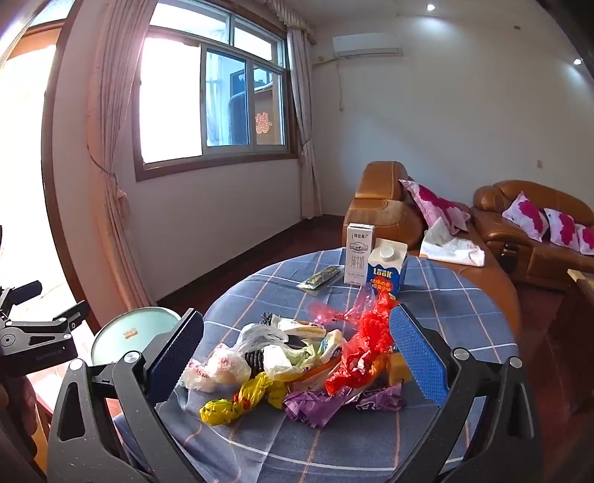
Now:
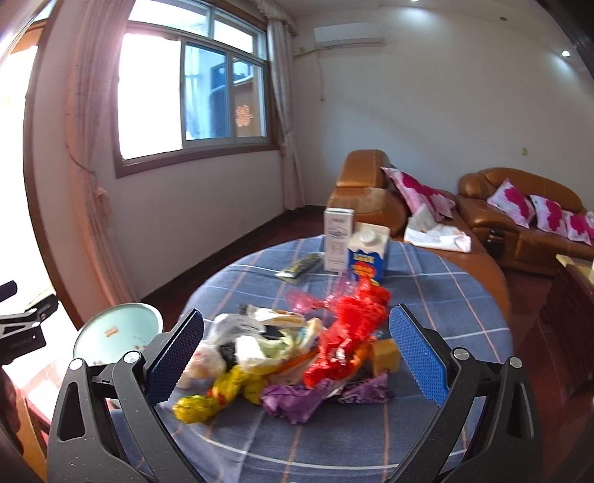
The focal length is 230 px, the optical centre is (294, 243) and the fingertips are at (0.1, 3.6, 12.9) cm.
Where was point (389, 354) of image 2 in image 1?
[404, 366]
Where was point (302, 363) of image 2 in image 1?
[323, 371]
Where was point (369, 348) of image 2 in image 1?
[385, 359]
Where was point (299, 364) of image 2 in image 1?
[320, 373]
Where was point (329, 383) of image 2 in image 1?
[347, 391]
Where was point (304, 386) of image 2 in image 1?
[326, 393]
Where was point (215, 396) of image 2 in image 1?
[240, 401]
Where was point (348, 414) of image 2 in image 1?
[363, 420]
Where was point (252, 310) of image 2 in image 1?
[276, 320]
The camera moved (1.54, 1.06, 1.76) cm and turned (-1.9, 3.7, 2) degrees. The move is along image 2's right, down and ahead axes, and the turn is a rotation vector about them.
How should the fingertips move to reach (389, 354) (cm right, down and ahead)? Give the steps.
Same point in image 1: (404, 366)
Lens distortion: too large to triangulate
Depth ~ 19.9 cm
Right of the camera ~ 9.7 cm
Down from the camera ~ 11.2 cm
Offset = (right, down, depth) - fingertips = (9.7, 11.2, 19.9) - (0.1, 3.6, 12.9) = (9.6, 7.6, 7.0) cm
Between the fingers? no
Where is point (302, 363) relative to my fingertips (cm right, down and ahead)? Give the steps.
Same point in image 1: (323, 371)
Lens distortion: too large to triangulate
Depth ~ 24.3 cm
Right of the camera ~ 1.0 cm
Down from the camera ~ 14.0 cm
Offset = (right, down, depth) - fingertips = (1.0, 14.0, 24.3) - (0.1, 3.6, 12.9) = (0.9, 10.4, 11.4) cm
Between the fingers? no
